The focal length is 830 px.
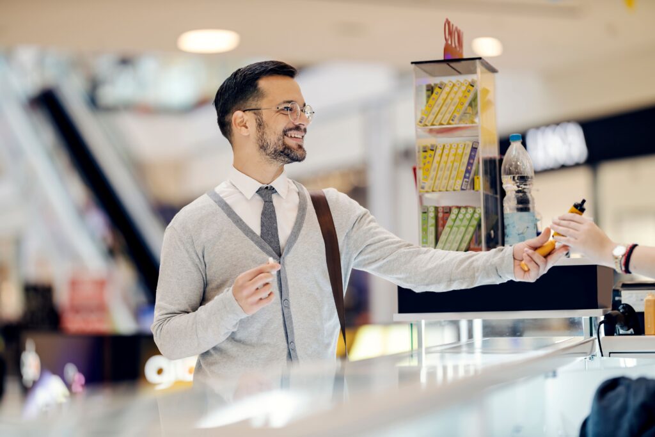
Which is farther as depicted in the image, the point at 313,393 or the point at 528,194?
the point at 528,194

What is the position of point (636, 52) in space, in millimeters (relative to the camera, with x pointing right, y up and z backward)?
(3064, 1645, -8281)

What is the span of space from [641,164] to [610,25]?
1467 millimetres

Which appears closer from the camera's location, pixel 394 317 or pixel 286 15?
pixel 394 317

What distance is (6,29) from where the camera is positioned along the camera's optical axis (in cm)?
707

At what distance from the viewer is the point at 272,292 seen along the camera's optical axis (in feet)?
7.76

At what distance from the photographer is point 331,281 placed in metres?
2.54

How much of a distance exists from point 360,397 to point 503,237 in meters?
2.03

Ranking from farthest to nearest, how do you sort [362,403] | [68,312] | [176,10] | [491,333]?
[68,312]
[176,10]
[491,333]
[362,403]

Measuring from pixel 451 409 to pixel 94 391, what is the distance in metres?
0.54

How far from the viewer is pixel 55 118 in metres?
10.8

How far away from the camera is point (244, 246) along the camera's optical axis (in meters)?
2.47

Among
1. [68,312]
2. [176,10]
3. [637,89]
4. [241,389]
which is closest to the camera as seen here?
[241,389]

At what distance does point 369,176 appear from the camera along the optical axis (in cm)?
1108

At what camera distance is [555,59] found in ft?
28.1

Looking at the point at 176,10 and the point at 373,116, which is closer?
the point at 176,10

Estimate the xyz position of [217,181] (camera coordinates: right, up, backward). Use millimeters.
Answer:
(-1789, 601, -13523)

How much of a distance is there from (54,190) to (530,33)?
635 centimetres

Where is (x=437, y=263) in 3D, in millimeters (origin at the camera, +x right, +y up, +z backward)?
(337, -137, -2545)

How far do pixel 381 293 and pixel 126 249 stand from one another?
3378mm

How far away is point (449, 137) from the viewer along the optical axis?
3004mm

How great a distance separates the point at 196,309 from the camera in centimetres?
244

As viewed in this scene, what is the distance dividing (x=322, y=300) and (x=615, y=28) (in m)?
5.93
